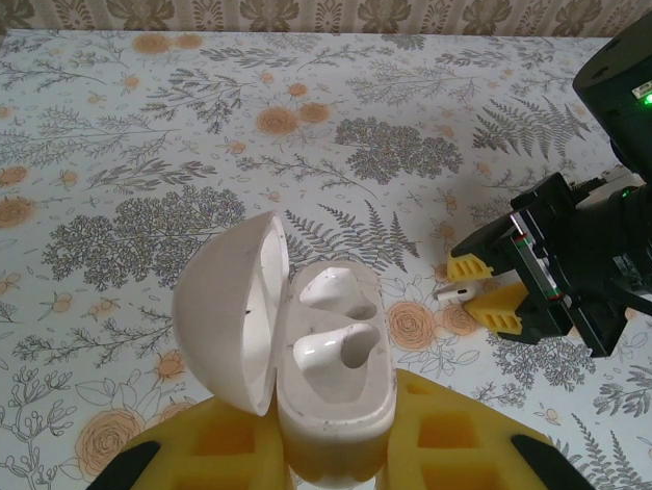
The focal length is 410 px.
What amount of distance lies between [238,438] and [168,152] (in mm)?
351

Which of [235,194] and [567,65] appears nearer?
[235,194]

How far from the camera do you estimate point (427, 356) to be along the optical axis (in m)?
0.30

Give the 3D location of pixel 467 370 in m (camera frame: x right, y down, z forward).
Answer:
(0.105, 0.093, 0.298)

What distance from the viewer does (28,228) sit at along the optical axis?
0.32m

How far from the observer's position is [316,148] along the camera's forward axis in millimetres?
397

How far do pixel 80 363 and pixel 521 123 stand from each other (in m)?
0.48

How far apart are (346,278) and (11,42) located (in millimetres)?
526

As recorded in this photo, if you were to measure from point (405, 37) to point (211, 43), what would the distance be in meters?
0.24

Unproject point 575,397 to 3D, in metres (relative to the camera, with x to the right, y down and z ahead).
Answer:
(0.185, 0.113, 0.296)

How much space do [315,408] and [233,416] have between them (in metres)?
0.02

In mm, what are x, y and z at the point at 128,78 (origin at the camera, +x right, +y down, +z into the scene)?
(-206, -173, 419)

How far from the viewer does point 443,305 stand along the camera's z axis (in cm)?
32.4

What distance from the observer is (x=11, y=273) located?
0.30 m

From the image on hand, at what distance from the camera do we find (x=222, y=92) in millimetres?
424

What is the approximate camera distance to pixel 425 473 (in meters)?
0.06

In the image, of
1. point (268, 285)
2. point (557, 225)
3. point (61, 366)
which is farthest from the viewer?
point (61, 366)

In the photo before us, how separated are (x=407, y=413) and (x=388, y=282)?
263 millimetres

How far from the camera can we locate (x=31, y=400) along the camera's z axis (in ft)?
0.84

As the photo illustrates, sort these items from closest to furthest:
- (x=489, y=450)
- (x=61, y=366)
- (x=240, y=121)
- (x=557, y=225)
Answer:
1. (x=489, y=450)
2. (x=557, y=225)
3. (x=61, y=366)
4. (x=240, y=121)

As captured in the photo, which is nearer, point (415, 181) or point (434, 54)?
point (415, 181)

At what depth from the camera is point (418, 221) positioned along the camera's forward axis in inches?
14.35

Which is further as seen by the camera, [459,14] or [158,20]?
[459,14]
